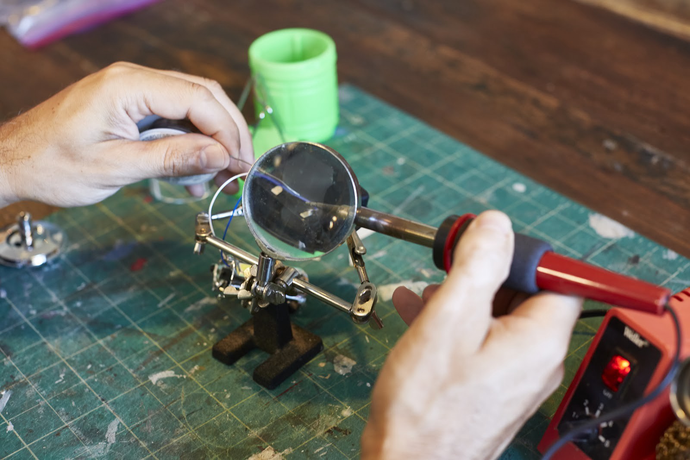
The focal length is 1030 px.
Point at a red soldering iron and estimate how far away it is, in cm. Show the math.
Pixel: (526, 262)
Endpoints: (357, 215), (666, 301)
Size in pixels = √((666 − 357)² + (301 − 215)²) = 321 px
Real size ≈ 15.1 cm
Distance = focal length × real size ÷ size in pixels = 1030 × 15.1 ÷ 321 = 48.5 cm
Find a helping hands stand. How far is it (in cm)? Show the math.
Pixel: (275, 308)
Endpoints: (194, 251), (381, 327)
Size in pixels = √((381 − 194)² + (327 − 251)²) = 202 px
Real size ≈ 11.7 cm
Distance = focal length × real size ÷ size in pixels = 1030 × 11.7 ÷ 202 = 59.7 cm
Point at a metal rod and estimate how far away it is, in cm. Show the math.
Pixel: (296, 282)
Endpoints: (206, 236), (350, 308)
Size in pixels = √((350 − 206)² + (308 − 236)²) = 161 px
Real size ≈ 8.8 cm
Distance = focal length × real size ÷ size in pixels = 1030 × 8.8 ÷ 161 = 56.3 cm
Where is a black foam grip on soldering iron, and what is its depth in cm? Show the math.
Pixel: (520, 256)
Endpoints: (436, 236), (537, 267)
Size in pixels = √((537 − 436)² + (267 − 236)²) = 106 px
Real size ≈ 5.0 cm
Distance = focal length × real size ÷ size in pixels = 1030 × 5.0 ÷ 106 = 48.6 cm
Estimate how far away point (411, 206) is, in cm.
73.9
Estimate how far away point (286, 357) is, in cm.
60.5
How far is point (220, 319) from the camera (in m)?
0.648
